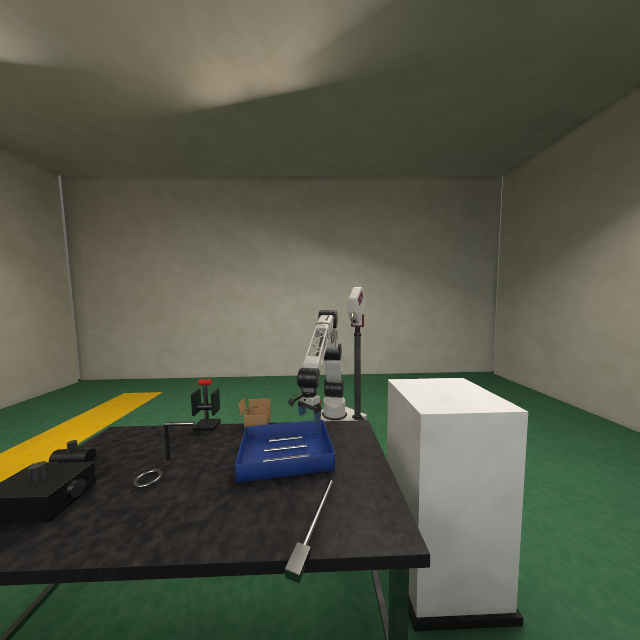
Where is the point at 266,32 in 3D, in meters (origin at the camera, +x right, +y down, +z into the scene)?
(-0.507, -2.725, 2.255)

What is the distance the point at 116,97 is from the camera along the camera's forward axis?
2946 millimetres

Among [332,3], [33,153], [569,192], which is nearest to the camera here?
[332,3]

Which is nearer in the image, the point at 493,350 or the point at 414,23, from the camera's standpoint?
the point at 414,23

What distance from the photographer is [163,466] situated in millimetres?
1238

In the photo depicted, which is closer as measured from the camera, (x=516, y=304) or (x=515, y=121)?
(x=515, y=121)

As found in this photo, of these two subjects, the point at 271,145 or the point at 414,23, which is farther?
the point at 271,145

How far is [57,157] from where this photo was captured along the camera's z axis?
162.89 inches

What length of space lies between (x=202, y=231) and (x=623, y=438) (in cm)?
722.4

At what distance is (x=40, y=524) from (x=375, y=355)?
196.51 inches

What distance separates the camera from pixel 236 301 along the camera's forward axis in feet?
16.919

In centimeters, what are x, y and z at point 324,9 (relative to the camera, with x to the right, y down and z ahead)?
(3.9, -271.8, 208.2)

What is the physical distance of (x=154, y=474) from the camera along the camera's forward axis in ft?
3.876

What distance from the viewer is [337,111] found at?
3.207m

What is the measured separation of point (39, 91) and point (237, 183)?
2.676 m

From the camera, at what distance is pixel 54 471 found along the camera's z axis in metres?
1.055

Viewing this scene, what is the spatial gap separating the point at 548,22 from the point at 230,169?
4.517 meters

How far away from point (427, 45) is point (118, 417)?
5884mm

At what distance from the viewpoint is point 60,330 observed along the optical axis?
4715 millimetres

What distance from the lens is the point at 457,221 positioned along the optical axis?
5148 mm

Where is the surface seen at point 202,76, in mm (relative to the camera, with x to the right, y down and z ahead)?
(-1327, -2749, 2686)

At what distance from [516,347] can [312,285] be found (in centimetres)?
426.0

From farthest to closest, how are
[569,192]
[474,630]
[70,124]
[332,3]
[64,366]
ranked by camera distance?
[64,366] → [569,192] → [70,124] → [332,3] → [474,630]
